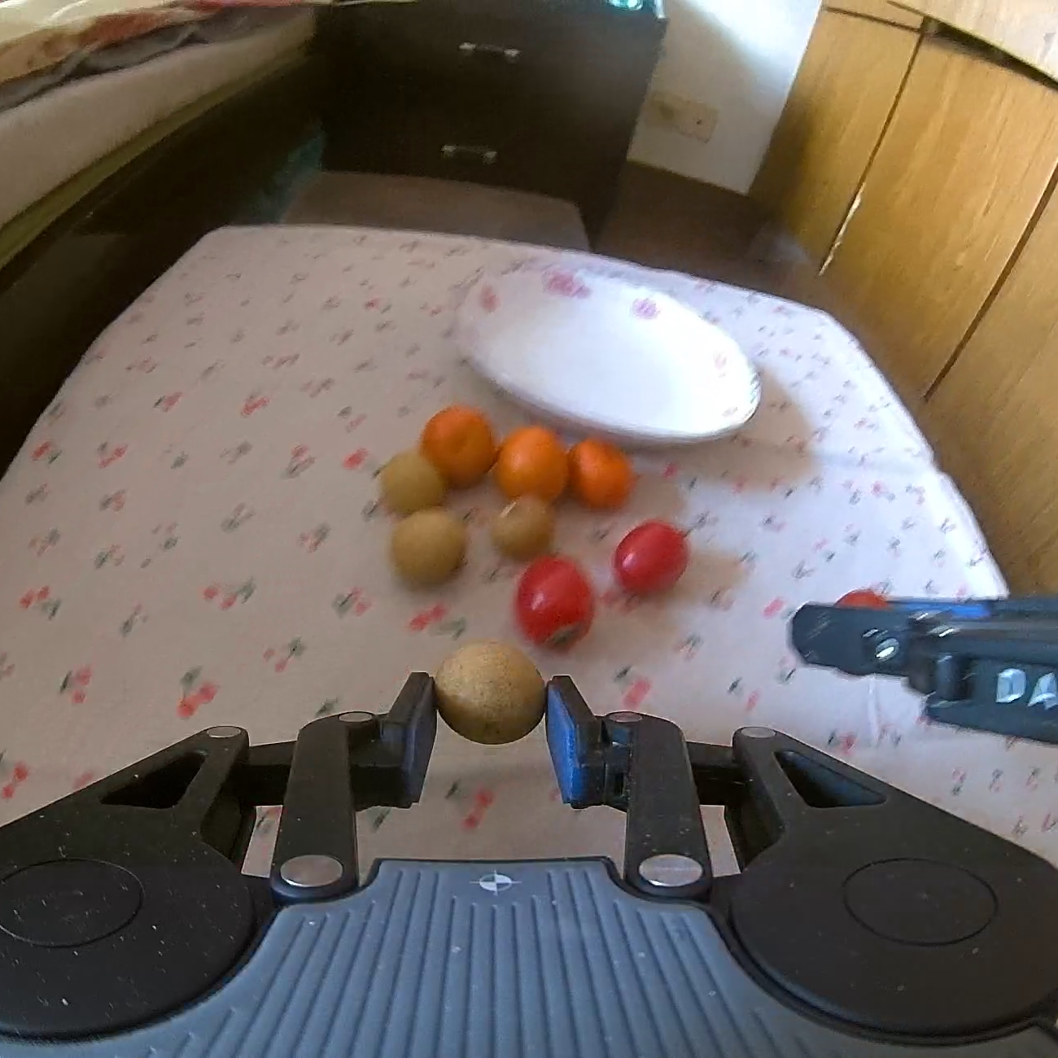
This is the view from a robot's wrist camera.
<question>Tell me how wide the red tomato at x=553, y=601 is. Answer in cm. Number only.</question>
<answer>2.8</answer>
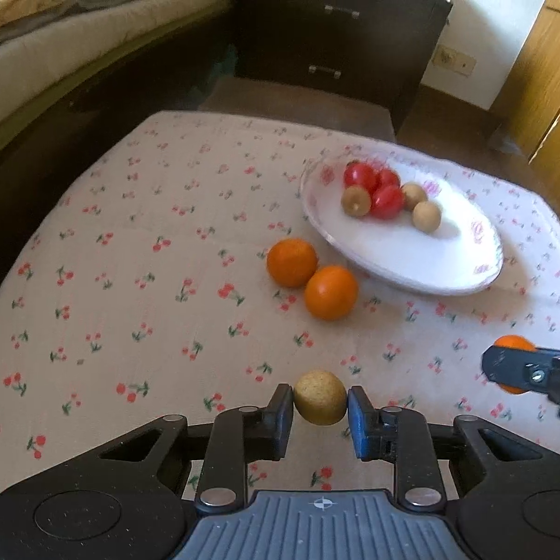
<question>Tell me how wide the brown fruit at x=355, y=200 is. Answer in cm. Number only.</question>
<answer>2.4</answer>
